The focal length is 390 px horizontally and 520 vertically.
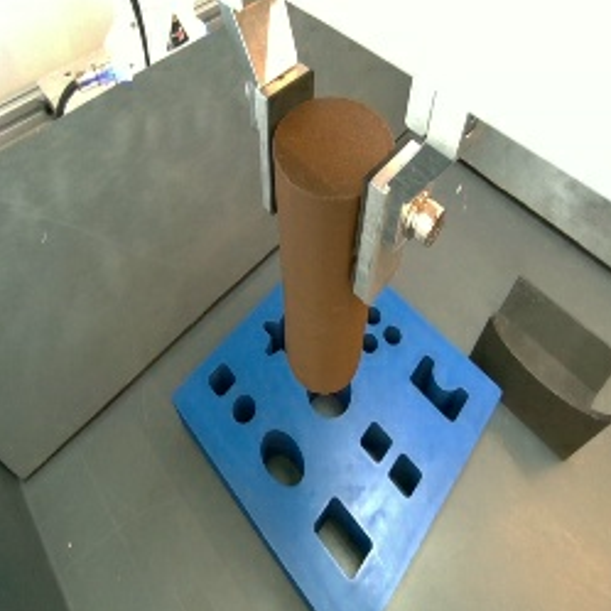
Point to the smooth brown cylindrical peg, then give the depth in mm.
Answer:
[322, 239], 126 mm

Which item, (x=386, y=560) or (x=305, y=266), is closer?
(x=305, y=266)

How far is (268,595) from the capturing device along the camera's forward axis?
0.33m

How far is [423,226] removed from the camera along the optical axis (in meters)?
0.12

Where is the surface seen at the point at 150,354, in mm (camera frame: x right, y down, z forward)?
(-175, 42, 431)

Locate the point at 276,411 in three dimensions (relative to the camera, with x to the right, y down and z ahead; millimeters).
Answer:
(-28, 74, 360)

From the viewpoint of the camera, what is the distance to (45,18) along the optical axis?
2.046 ft

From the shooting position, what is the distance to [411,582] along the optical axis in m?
0.34

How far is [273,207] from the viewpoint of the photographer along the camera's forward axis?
150 millimetres

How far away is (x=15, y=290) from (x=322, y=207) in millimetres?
355

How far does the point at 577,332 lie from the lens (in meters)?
0.43

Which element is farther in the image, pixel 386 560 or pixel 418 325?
pixel 418 325

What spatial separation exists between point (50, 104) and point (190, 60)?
1.115ft

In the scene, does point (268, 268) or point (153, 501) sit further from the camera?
point (268, 268)

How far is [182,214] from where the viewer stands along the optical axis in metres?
0.44

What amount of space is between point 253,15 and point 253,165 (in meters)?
0.38

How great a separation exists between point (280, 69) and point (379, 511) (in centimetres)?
27.6

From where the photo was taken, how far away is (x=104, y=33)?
689mm
